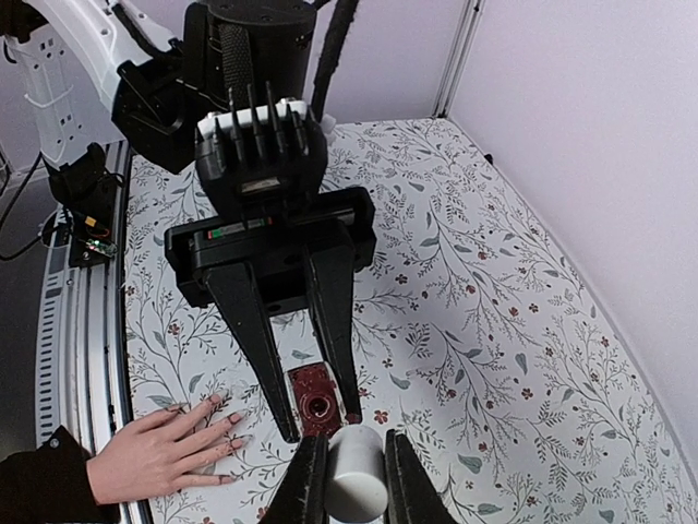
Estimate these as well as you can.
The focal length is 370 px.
what depth is pixel 356,397 at
[mm]
=> 142 millimeters
pixel 64,298 or pixel 263,322 nearer to camera
=> pixel 263,322
Please identify which of pixel 292,28 and pixel 60,424 is nearest the camera.
=> pixel 292,28
Q: distance between pixel 263,322 and pixel 334,245 in mm?
=> 44 millimeters
Need depth of pixel 334,245 from the camera. [mm]
=> 158 millimeters
